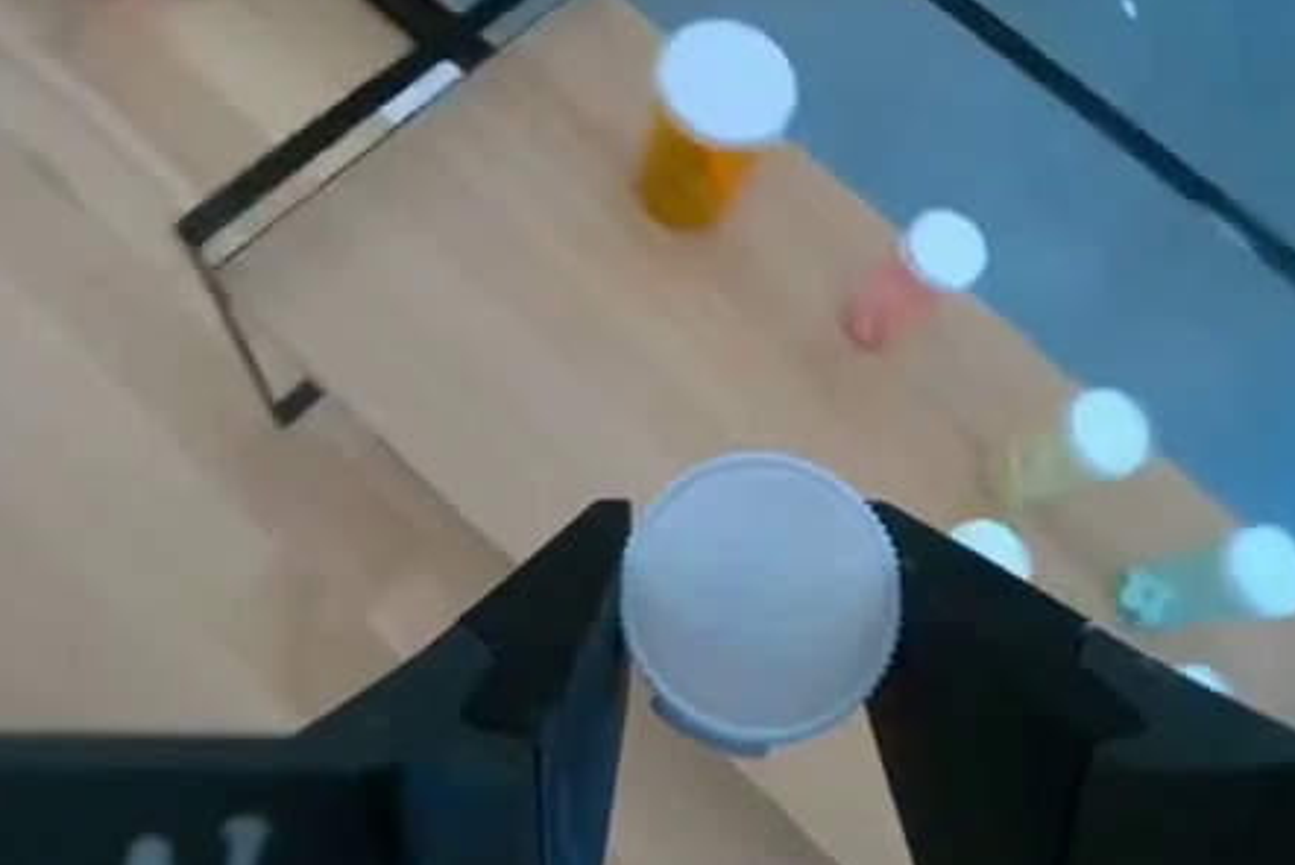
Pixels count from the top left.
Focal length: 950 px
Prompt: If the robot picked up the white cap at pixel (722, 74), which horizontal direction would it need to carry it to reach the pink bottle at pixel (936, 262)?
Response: right

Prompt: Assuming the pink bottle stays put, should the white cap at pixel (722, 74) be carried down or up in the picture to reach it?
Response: down

